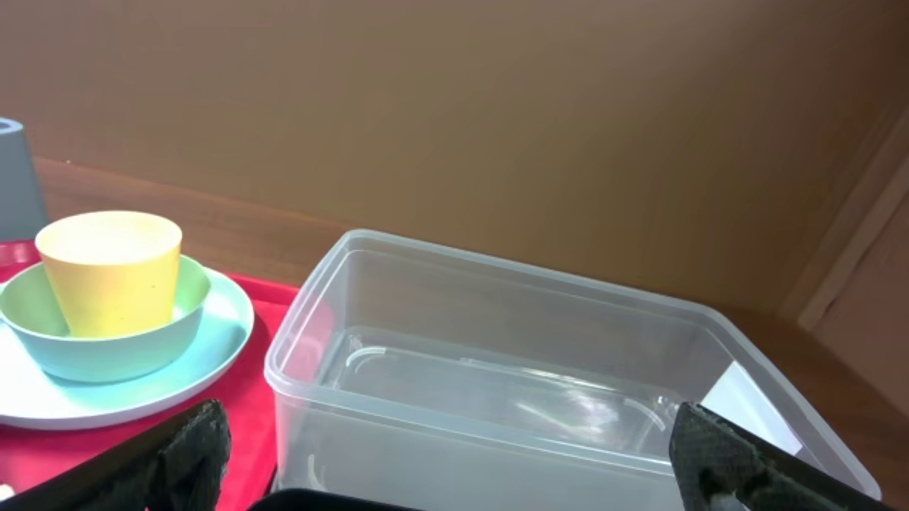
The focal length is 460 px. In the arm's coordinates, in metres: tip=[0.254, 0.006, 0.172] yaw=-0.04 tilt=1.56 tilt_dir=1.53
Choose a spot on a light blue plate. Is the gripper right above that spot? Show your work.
Light blue plate: at (49, 402)
Going straight down, the gripper lands: below the image
Error right in the image ≈ -0.208 m
Error up in the image ≈ 0.136 m
Image right, in the arm's axes = (cos(yaw), sin(yaw)) = (cos(-0.04), sin(-0.04)) = (0.999, -0.040)
Image up, in the arm's axes = (-sin(yaw), cos(yaw)) = (0.040, 0.999)
Move = error right * image right + error up * image up = -0.208 * (0.999, -0.040) + 0.136 * (0.040, 0.999) = (-0.202, 0.144) m
Goal = tip + move = (0.254, 0.006) + (-0.202, 0.144) = (0.052, 0.150) m
Distance to move = sqrt((-0.202)^2 + 0.144^2) = 0.248 m
Lined up (within 0.02 m)? 0.248 >= 0.02, so no
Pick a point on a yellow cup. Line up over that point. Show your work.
Yellow cup: at (108, 250)
Going straight down, the gripper lands: below the image
Error right in the image ≈ -0.202 m
Error up in the image ≈ 0.190 m
Image right, in the arm's axes = (cos(yaw), sin(yaw)) = (cos(-0.04), sin(-0.04)) = (0.999, -0.040)
Image up, in the arm's axes = (-sin(yaw), cos(yaw)) = (0.040, 0.999)
Move = error right * image right + error up * image up = -0.202 * (0.999, -0.040) + 0.190 * (0.040, 0.999) = (-0.194, 0.198) m
Goal = tip + move = (0.254, 0.006) + (-0.194, 0.198) = (0.060, 0.204) m
Distance to move = sqrt((-0.194)^2 + 0.198^2) = 0.277 m
Lined up before the move (within 0.02 m)? 0.277 >= 0.02, so no
